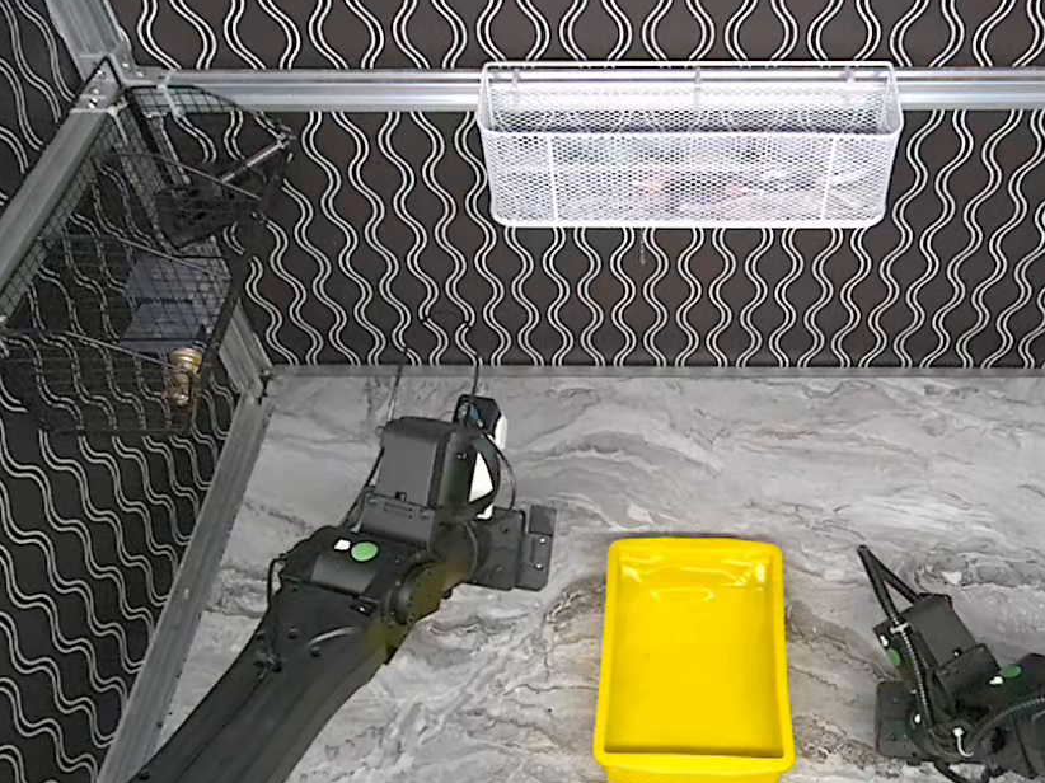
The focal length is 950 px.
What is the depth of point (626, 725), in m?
0.93
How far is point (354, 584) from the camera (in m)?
0.56
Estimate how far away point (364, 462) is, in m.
1.14
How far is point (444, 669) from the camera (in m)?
0.97
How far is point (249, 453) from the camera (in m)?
1.17
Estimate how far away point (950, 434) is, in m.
1.17
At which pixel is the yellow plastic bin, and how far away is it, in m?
(696, 689), 0.930 m
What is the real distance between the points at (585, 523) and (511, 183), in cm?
38.6
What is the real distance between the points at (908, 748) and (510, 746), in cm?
37.3
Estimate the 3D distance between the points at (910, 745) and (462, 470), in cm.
46.7
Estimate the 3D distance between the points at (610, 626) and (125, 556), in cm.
51.3
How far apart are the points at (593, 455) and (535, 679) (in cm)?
29.9
